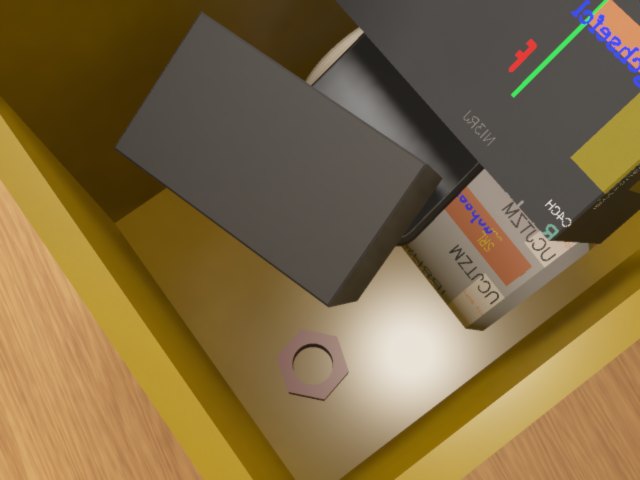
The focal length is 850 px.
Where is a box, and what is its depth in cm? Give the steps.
Position in the image: (277, 163)
Edges: (156, 83), (394, 247)
Size in the image = sqrt((394 - 156)^2 + (247 - 83)^2) = 289 px
Actual size ≈ 10.1 cm
Distance from the camera = focal length * actual size / size in the image = 850 * 10.1 / 289 = 29.7 cm
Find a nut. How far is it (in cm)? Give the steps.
Position in the image: (317, 342)
Edges: (301, 329), (324, 400)
Size in the image = sqrt((324 - 301)^2 + (400 - 329)^2) = 75 px
Actual size ≈ 3.7 cm
Distance from the camera = focal length * actual size / size in the image = 850 * 3.7 / 75 = 41.9 cm
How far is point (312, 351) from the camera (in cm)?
44.6
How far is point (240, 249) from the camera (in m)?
0.459
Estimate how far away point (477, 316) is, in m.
0.393
